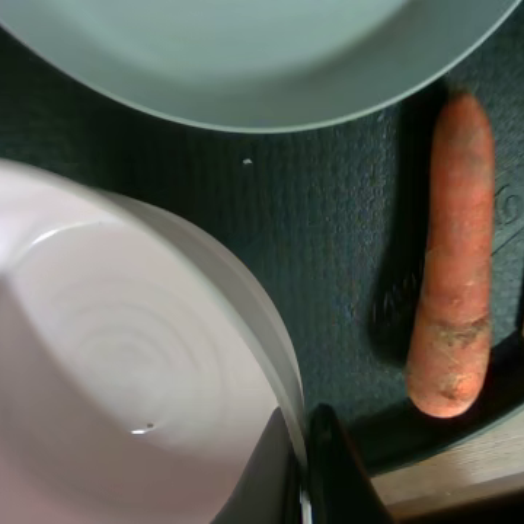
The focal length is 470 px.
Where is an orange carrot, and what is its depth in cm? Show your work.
Pixel: (451, 334)
Endpoints: (441, 417), (478, 102)
Span in pixels = √((478 - 441)² + (417 - 102)²) = 317 px
Real span ≈ 12.0 cm
Distance = focal length · real span / span in pixels = 470 · 12.0 / 317 = 17.8 cm
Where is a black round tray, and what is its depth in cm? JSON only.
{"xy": [310, 198], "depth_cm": 17.5}
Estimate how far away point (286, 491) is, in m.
0.063
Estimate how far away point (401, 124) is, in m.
0.166
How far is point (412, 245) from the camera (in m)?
0.188
